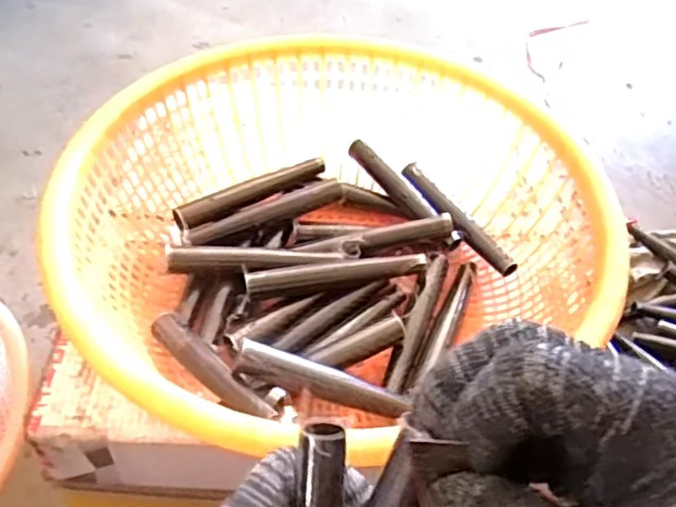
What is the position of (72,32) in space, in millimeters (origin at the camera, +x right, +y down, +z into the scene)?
(-532, -444, 1303)

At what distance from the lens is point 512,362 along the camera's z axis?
19.4 cm

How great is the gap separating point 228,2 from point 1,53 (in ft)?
1.540

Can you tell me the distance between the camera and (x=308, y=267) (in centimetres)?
53.1

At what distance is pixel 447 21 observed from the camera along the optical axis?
1.426 metres

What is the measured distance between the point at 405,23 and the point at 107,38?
62.1 centimetres

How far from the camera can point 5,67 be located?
47.95 inches

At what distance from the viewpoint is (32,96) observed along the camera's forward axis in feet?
3.832

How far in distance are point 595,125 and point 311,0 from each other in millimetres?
656

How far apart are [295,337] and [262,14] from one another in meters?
1.043

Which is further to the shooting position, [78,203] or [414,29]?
[414,29]

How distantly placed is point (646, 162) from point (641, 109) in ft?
0.505

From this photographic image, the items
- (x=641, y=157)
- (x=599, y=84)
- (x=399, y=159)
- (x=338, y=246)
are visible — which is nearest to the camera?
(x=338, y=246)

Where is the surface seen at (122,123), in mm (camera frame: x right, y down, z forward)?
(-173, -105, 523)

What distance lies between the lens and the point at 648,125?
1216mm

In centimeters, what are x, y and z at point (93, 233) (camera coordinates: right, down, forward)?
(-18.3, -1.5, 48.7)

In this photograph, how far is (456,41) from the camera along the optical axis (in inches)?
54.43

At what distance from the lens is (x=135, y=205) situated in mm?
545

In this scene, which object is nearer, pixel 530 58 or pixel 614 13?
pixel 530 58

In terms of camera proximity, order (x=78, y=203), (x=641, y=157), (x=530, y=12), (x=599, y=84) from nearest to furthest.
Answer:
(x=78, y=203)
(x=641, y=157)
(x=599, y=84)
(x=530, y=12)

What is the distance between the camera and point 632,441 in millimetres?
180

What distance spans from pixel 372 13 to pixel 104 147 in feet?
3.351

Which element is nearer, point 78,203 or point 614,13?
point 78,203
